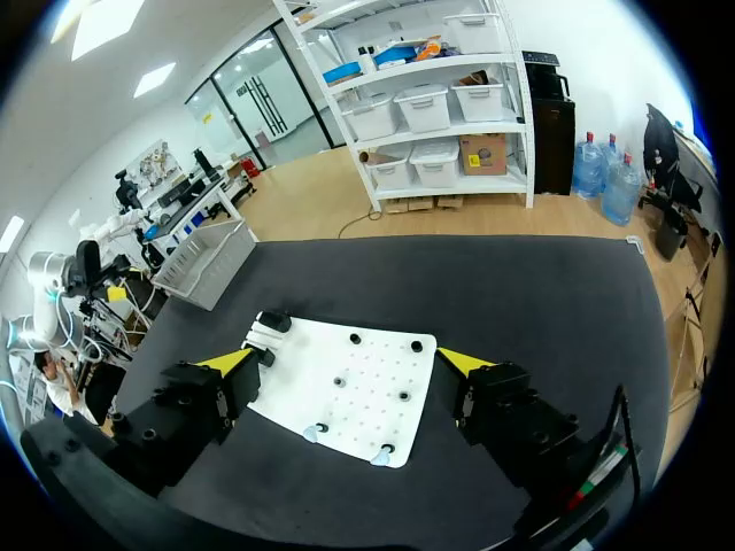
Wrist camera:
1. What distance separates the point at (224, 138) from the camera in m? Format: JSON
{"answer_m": 3.795}
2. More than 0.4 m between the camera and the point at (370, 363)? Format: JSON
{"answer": false}
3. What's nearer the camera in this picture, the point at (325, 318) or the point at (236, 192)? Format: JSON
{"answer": "point at (325, 318)"}
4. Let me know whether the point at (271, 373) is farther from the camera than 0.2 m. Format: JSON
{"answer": true}
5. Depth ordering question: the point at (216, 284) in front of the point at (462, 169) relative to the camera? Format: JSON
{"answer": true}
